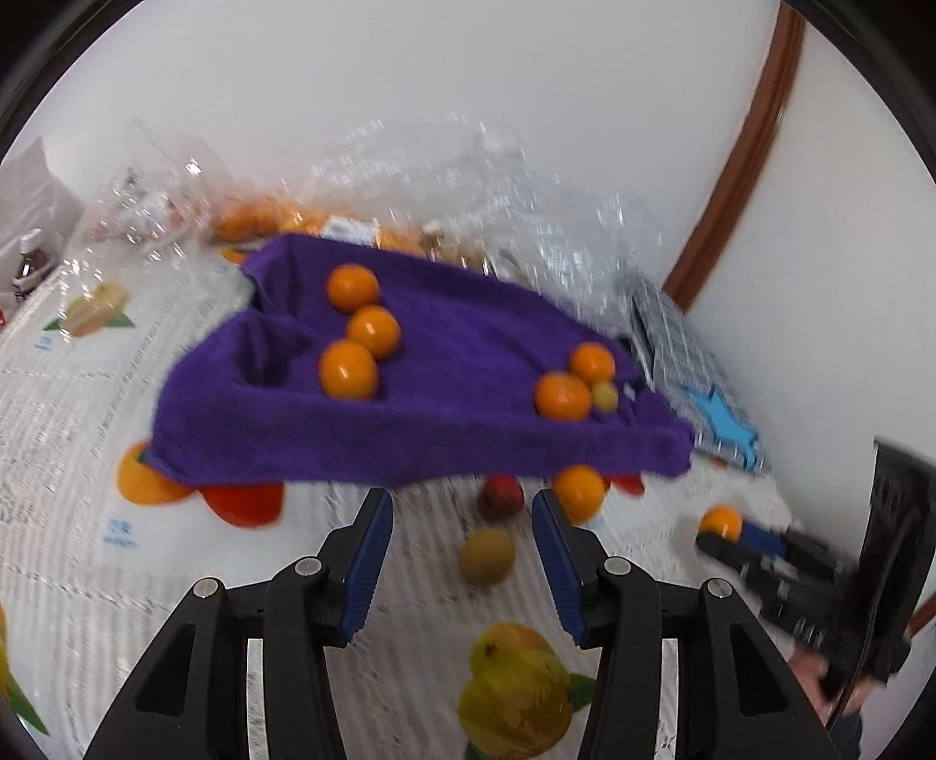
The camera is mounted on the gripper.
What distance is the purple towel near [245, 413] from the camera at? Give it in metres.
approx. 0.126 m
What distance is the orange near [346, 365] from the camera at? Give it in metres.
approx. 0.174 m
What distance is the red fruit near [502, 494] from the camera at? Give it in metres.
approx. 0.168 m
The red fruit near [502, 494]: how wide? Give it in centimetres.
approx. 2.2 cm
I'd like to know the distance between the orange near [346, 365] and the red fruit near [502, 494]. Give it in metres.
approx. 0.100 m
